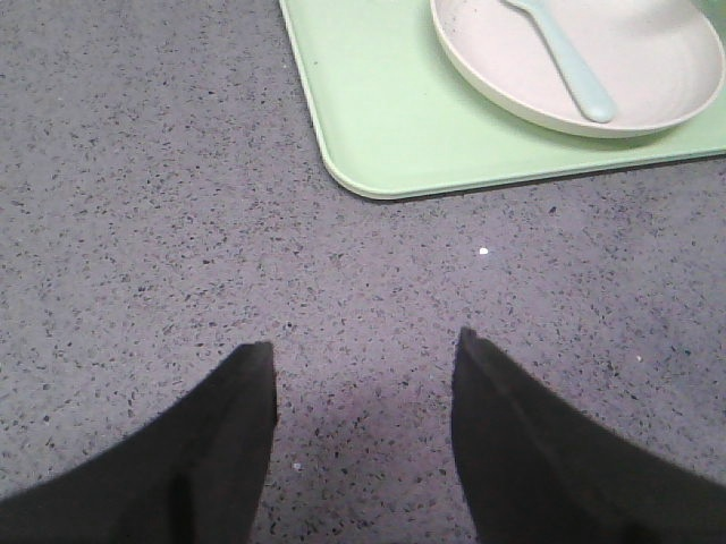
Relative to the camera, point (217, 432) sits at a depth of 8.1 centimetres.
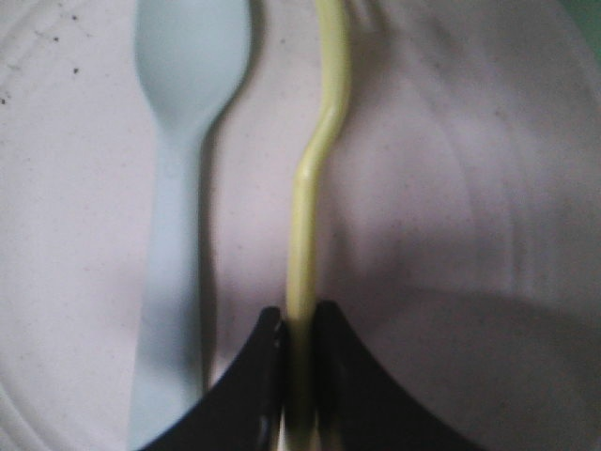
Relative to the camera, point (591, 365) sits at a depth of 11.2 centimetres.
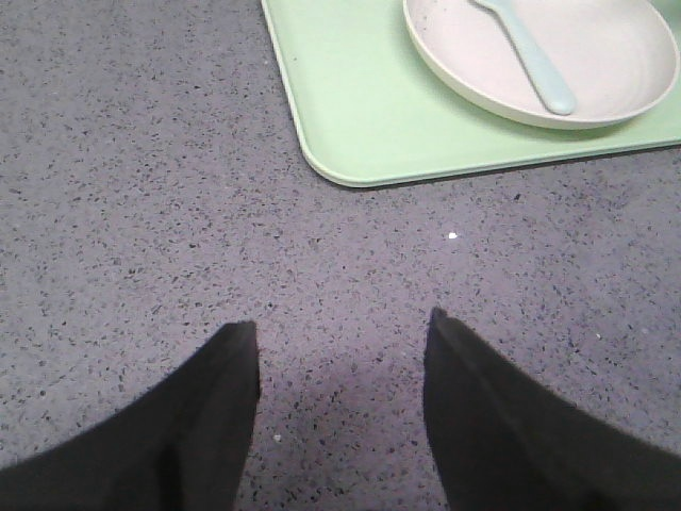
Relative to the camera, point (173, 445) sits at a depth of 7.2 centimetres.
